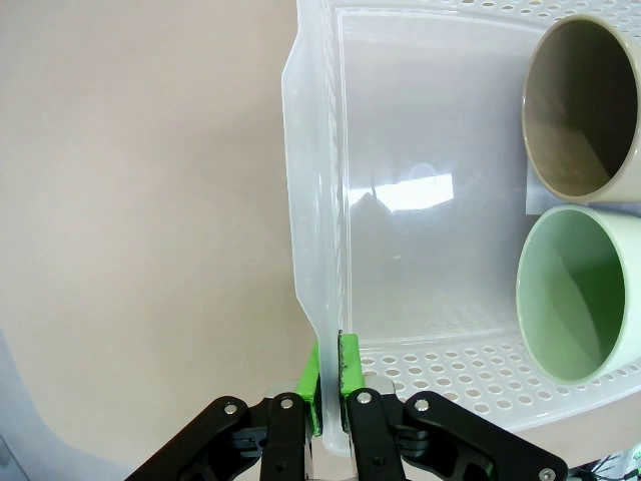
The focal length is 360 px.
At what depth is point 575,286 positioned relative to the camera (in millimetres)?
168

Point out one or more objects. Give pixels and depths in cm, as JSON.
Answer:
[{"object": "tan-brown cup", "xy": [583, 105], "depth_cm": 15.6}, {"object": "mint green cup", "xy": [579, 294], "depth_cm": 16.6}]

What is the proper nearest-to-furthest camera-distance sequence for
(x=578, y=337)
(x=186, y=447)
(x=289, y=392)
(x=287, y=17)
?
(x=186, y=447)
(x=289, y=392)
(x=578, y=337)
(x=287, y=17)

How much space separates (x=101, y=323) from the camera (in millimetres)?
241

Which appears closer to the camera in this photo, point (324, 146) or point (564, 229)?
point (324, 146)

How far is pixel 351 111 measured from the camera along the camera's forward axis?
0.637 ft

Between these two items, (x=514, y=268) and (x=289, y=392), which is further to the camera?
(x=514, y=268)

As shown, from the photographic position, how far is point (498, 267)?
0.702 ft

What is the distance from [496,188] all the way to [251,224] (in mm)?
152

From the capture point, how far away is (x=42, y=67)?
19.7cm

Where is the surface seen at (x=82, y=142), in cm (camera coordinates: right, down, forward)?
(-15.9, -7.3, 21.0)

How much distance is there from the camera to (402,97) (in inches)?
7.52

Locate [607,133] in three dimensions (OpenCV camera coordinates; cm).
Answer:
(17.3, -6.7, 15.5)

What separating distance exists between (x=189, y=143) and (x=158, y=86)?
45 mm

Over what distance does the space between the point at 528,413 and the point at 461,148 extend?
152 mm

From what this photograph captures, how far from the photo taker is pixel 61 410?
0.877 ft

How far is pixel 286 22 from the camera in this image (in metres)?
0.190

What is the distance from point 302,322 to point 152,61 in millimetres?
197
